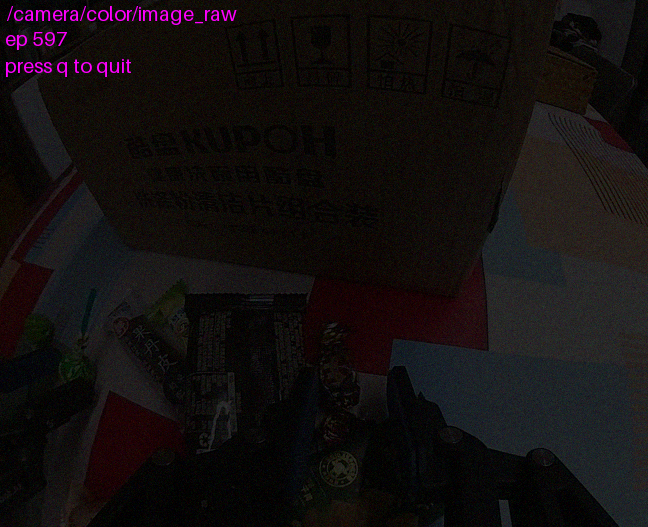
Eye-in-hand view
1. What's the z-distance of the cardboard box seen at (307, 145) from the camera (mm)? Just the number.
104
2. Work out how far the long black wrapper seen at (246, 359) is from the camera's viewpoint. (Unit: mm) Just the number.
127
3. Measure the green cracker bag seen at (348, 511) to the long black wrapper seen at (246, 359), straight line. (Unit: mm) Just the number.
74
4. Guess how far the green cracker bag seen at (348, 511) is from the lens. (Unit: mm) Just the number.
82
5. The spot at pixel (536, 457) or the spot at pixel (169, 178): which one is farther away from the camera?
spot at pixel (169, 178)
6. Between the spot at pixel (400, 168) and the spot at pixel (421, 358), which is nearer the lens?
spot at pixel (400, 168)
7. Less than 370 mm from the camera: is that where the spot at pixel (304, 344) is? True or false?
true
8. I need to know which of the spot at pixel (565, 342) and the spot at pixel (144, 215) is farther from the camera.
spot at pixel (144, 215)
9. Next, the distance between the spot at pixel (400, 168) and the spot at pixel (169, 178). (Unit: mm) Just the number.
106
